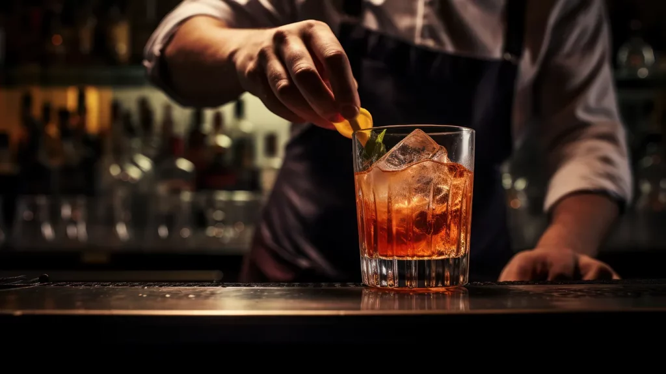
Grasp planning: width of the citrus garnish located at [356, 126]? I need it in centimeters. I'd say 2.5 centimeters.
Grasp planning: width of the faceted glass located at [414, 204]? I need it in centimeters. I'd say 7.2 centimeters.
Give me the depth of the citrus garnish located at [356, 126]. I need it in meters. Estimated at 0.697 meters.
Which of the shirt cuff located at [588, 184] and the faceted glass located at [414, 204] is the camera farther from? The shirt cuff, I'd say.
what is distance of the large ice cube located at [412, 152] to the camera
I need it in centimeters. The camera is 64.9 centimeters from the large ice cube located at [412, 152].
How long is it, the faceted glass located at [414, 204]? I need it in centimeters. My estimate is 10.2 centimeters.
